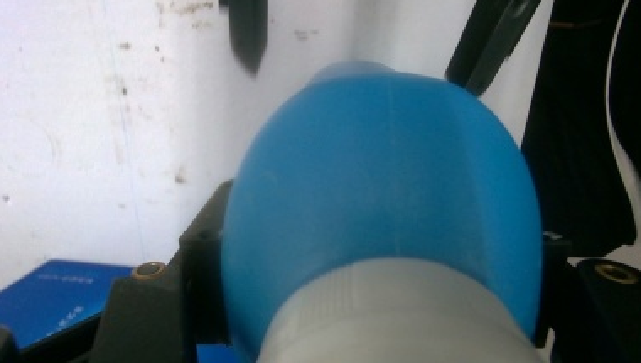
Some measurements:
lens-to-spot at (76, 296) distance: 0.28 m
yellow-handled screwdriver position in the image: not visible
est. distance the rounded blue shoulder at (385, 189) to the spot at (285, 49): 0.21 m
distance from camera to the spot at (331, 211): 0.07 m
